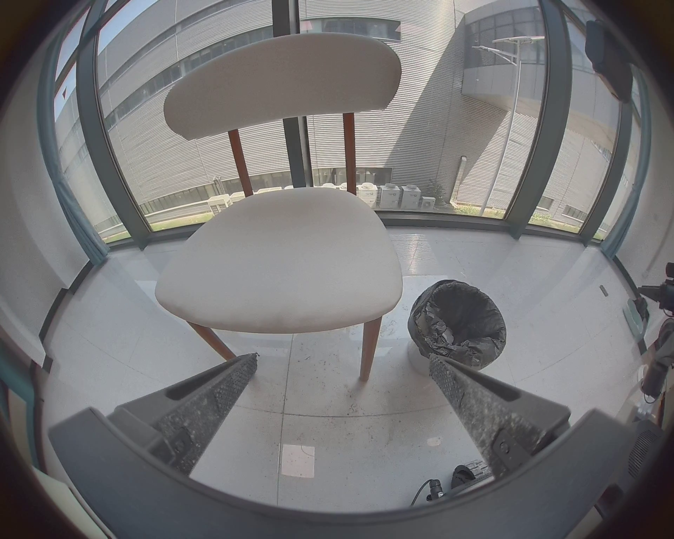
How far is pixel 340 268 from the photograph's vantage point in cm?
23.0

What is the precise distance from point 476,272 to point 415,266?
1.108ft

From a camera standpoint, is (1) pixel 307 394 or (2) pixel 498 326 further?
(1) pixel 307 394

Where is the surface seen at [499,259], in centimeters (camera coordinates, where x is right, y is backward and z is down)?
(95.9, -85.7, -7.0)

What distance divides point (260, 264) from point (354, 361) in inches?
18.21

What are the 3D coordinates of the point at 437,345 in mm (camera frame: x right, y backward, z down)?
(205, -329, 153)

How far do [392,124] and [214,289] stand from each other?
3.391 feet

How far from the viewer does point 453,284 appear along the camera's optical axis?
449mm

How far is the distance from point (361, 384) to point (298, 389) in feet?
0.634

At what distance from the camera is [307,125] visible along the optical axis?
0.759m

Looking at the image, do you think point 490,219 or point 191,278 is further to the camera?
point 490,219

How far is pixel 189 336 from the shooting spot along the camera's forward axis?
0.598m

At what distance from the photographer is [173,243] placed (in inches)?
41.44

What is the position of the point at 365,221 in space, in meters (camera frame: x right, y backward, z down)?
(0.051, -0.311, -0.087)

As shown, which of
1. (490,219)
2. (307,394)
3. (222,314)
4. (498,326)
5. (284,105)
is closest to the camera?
(222,314)

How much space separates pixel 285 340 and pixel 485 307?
637 mm

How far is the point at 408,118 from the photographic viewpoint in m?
0.716

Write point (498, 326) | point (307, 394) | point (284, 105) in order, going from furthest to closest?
1. point (307, 394)
2. point (498, 326)
3. point (284, 105)

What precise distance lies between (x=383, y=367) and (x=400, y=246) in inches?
24.73

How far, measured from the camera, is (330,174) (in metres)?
0.945

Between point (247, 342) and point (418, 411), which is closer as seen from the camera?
point (418, 411)

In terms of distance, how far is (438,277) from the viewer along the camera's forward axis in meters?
0.785

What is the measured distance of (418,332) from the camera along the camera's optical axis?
35.2 cm
